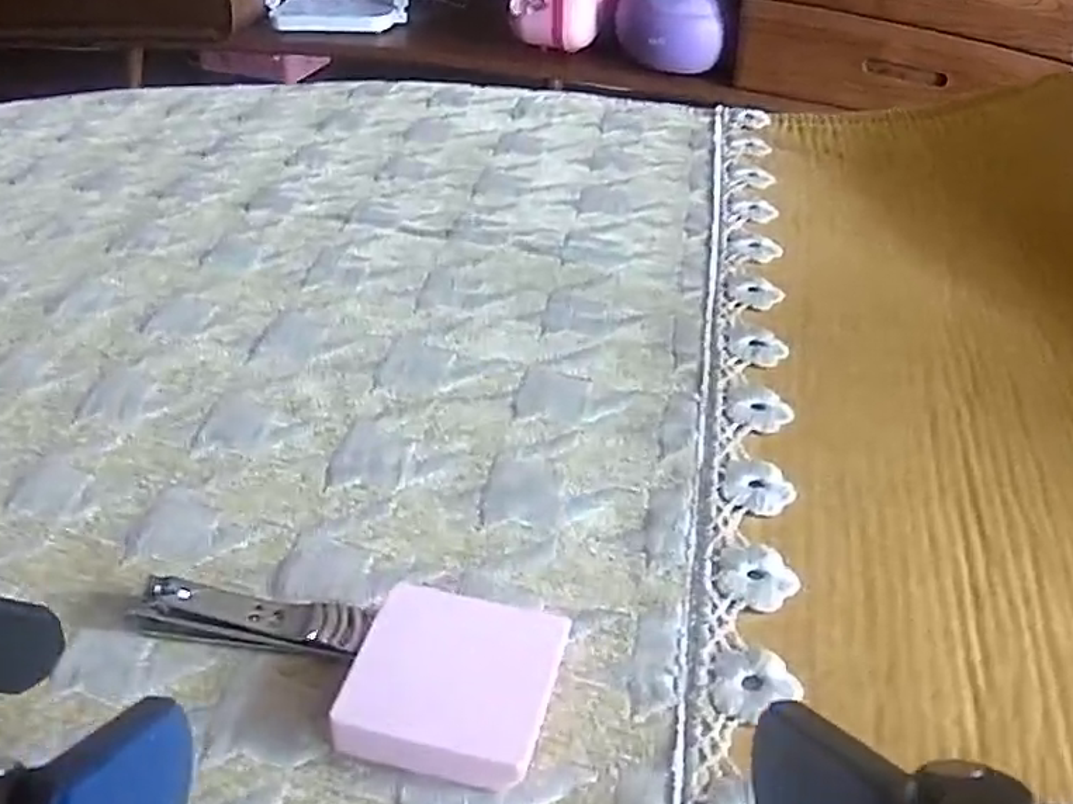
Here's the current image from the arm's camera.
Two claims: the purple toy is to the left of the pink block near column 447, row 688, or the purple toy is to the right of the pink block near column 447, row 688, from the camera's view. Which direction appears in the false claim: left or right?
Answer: left
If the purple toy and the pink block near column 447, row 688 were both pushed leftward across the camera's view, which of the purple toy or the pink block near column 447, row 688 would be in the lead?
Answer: the pink block
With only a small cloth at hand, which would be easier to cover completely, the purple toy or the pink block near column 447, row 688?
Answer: the pink block
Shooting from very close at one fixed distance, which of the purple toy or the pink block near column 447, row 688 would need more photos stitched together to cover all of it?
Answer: the purple toy
